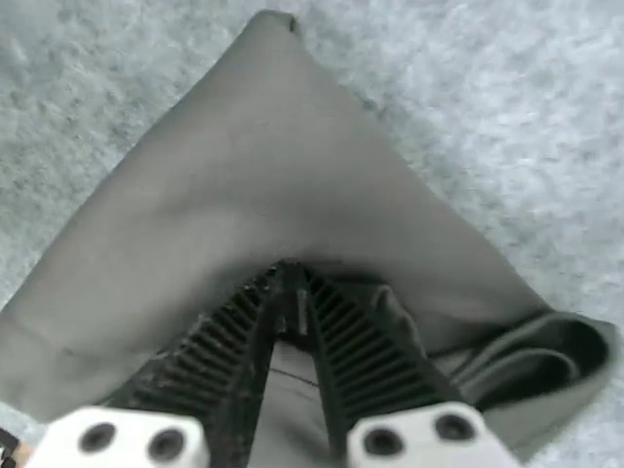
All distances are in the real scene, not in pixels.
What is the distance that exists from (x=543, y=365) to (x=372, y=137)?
0.087 meters

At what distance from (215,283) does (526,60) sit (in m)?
0.109

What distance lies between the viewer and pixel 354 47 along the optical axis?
0.119m

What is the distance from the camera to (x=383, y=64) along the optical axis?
0.394 ft

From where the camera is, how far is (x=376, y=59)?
0.120 m

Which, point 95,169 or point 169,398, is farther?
point 95,169

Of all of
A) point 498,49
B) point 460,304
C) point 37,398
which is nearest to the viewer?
point 498,49

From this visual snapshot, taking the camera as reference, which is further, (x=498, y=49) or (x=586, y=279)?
(x=586, y=279)

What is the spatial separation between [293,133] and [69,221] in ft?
0.252

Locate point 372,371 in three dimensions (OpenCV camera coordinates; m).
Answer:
(0.014, 0.030, 0.091)

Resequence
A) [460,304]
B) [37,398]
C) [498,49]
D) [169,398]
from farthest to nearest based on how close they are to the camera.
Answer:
[37,398]
[460,304]
[498,49]
[169,398]

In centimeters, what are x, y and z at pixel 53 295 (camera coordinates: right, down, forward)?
(-8.4, 2.3, 14.8)

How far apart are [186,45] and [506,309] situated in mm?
124

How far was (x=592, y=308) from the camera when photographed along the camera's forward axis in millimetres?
150

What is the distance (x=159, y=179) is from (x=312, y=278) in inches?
2.07

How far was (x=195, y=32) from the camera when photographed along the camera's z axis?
0.120 m

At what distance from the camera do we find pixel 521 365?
5.40 inches

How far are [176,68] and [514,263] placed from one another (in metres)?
0.120

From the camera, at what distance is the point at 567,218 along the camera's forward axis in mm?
135

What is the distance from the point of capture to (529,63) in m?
0.115

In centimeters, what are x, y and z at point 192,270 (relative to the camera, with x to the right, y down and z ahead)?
(-3.6, 1.4, 14.1)

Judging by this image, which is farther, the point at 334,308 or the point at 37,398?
the point at 37,398

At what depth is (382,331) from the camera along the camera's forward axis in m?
0.102
